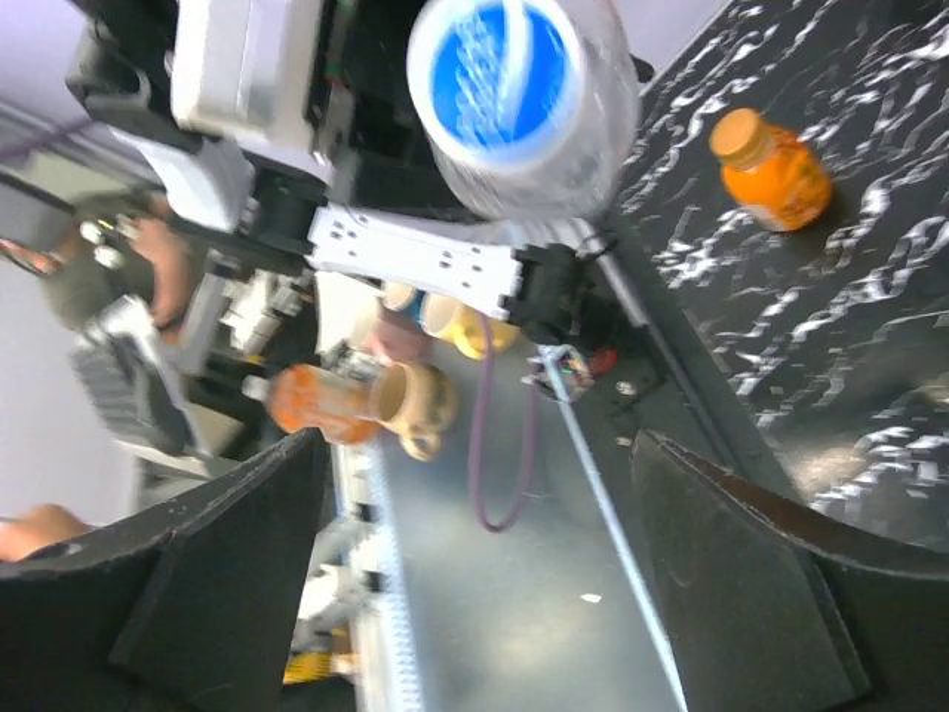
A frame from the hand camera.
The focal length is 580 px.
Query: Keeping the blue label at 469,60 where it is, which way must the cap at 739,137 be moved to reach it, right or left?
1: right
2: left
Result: 2
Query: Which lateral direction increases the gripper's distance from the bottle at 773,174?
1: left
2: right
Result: 1
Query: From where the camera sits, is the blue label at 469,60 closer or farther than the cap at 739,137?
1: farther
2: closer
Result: 2
